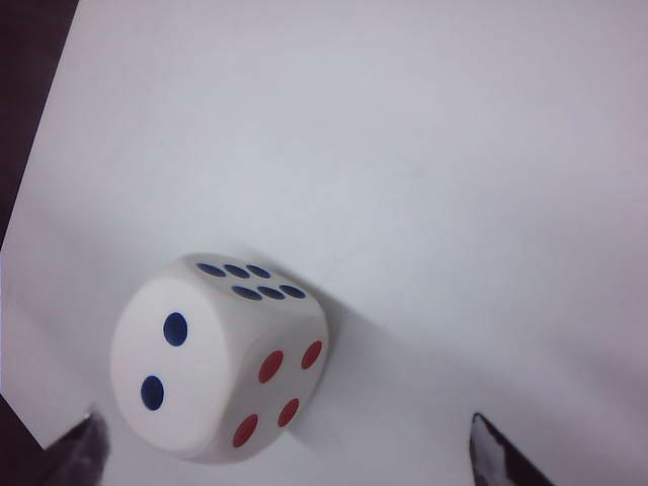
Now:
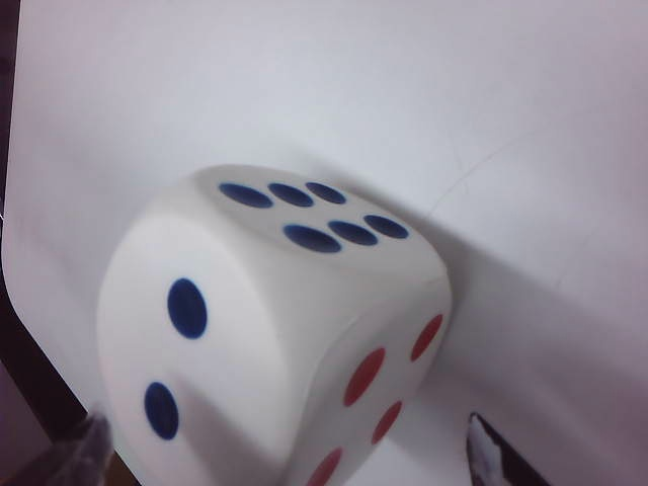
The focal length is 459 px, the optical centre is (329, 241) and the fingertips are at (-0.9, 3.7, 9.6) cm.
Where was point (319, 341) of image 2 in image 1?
[246, 341]
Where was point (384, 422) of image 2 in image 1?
[286, 412]
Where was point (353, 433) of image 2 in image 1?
[265, 407]
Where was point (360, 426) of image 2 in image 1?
[270, 405]
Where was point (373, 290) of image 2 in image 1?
[277, 318]
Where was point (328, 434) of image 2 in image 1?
[249, 399]
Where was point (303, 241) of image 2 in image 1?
[242, 293]
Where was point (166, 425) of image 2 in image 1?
[154, 401]
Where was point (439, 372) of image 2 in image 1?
[325, 388]
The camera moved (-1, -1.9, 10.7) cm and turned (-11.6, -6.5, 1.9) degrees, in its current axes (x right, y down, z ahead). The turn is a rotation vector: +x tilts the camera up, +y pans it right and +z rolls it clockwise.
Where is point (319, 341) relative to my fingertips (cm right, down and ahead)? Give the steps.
Match in image 1: (246, 341)
Lens distortion: small
Corrected for the turn = (246, 341) rotated by (11.6, 6.5, -1.9) degrees = (302, 248)
Disparity in y = 248 - 341 = -93 px
Pixels from centre = 248 - 241 = 7 px
Depth = (focal length * move down - pixels from centre * move ahead) / disparity = (459 * (-1.9) - 7 * 10.7) / (-93) = (-872.1 - 74.9) / (-93) = -947 / (-93) = 10.2 cm
Right of the camera = (x - centre x) * depth / focal length = (319 - 329) * 10.2 / 459 = -0.2 cm
Down from the camera = (y - centre y) * depth / focal length = (341 - 241) * 10.2 / 459 = 2.2 cm
From the fingertips = (right, down, depth) - fingertips = (-0.2, 2.2, 10.2) - (-0.9, 3.7, 9.6) = (0.7, -1.5, 0.6) cm
Would the fingertips close on that exact spot? maybe
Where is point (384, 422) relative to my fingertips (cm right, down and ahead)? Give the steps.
Match in image 1: (286, 412)
Lens distortion: small
Corrected for the turn = (286, 412) rotated by (11.6, 6.5, -1.9) degrees = (343, 312)
Disparity in y = 312 - 422 = -110 px
Pixels from centre = 312 - 241 = 71 px
Depth = (focal length * move down - pixels from centre * move ahead) / disparity = (459 * (-1.9) - 71 * 10.7) / (-110) = (-872.1 - 759.7) / (-110) = -1631.8 / (-110) = 14.8 cm
Right of the camera = (x - centre x) * depth / focal length = (384 - 329) * 14.8 / 459 = 1.8 cm
Down from the camera = (y - centre y) * depth / focal length = (422 - 241) * 14.8 / 459 = 5.8 cm
From the fingertips = (right, down, depth) - fingertips = (1.8, 5.8, 14.8) - (-0.9, 3.7, 9.6) = (2.7, 2.1, 5.2) cm
Would the fingertips close on that exact spot? no
